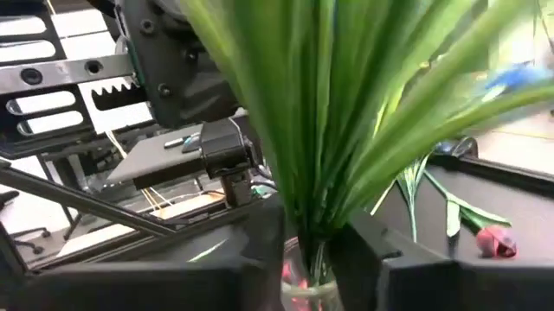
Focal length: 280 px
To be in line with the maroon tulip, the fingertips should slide 203 millimeters to the right.
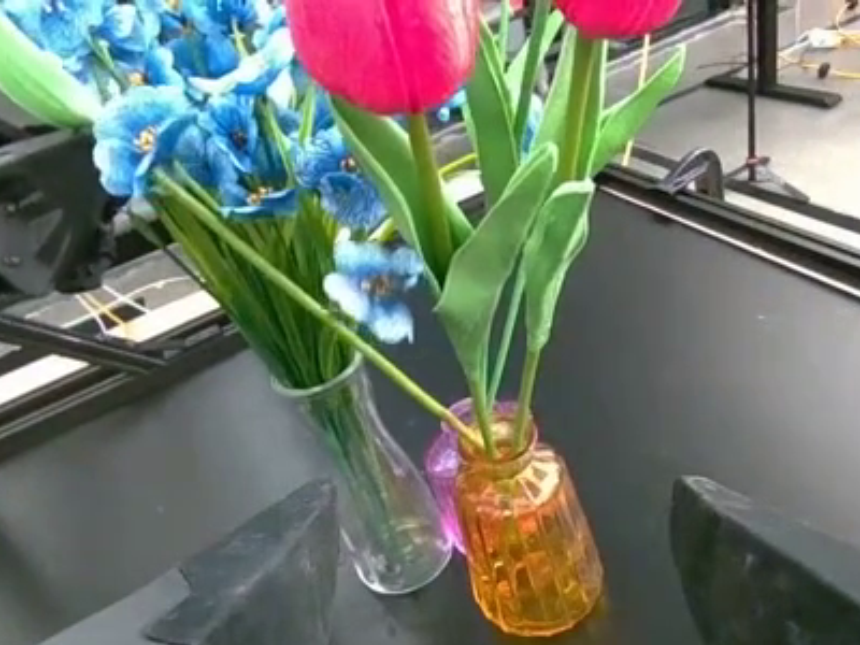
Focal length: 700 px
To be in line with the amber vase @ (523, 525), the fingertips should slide 20 millimeters to the right.
